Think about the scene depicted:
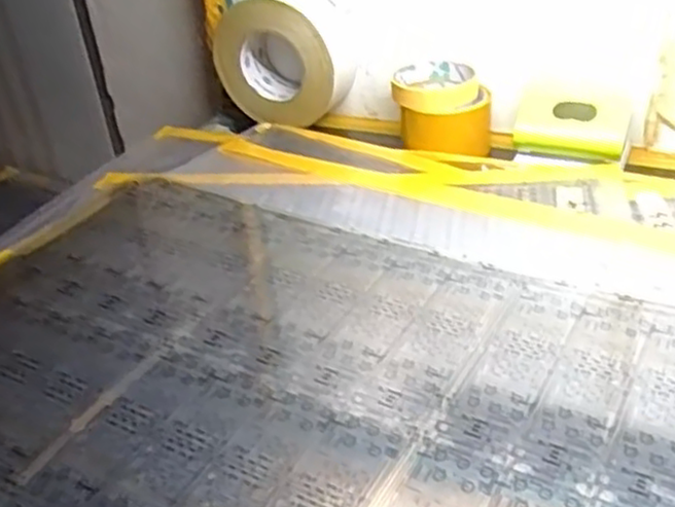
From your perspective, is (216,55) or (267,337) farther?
(216,55)

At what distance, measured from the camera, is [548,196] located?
630 millimetres

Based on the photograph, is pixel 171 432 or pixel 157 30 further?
pixel 157 30

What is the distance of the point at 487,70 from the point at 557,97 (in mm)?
104

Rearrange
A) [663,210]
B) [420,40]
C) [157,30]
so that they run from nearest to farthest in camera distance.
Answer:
[663,210] → [420,40] → [157,30]

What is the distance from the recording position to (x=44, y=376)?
0.482 metres

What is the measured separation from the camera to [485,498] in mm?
373

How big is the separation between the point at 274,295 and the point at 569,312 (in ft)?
0.679

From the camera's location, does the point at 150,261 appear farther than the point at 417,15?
No

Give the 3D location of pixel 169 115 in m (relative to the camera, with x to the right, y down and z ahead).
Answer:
(-0.233, -0.191, 1.046)

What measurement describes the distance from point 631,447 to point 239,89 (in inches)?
22.64

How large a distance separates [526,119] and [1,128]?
2.957 feet

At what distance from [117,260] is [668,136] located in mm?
515

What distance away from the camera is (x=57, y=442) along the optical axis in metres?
0.439

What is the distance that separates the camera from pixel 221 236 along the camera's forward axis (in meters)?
0.625

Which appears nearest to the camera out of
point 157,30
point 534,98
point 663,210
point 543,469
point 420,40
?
point 543,469

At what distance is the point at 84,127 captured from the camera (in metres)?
1.278

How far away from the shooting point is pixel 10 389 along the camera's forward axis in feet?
1.547

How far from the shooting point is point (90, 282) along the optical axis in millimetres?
566

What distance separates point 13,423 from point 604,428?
345mm

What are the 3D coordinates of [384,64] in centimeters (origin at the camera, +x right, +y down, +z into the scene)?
(5.0, -20.4, 80.3)

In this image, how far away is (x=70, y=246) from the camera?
2.059 feet

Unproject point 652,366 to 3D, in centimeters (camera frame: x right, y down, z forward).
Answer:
(19.0, 6.8, 44.3)
